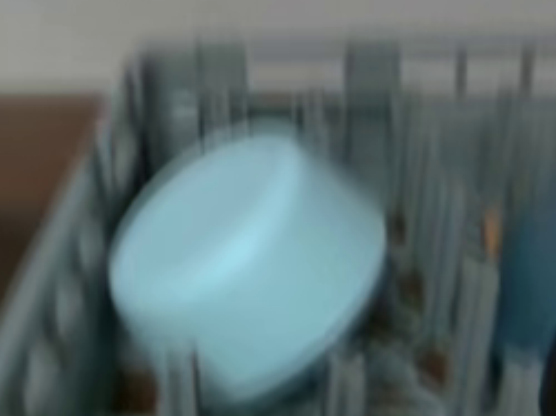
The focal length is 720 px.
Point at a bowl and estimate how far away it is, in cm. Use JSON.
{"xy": [250, 250], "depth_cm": 25.0}
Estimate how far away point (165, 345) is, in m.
0.264
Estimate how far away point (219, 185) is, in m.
0.291
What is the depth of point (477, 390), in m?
0.274
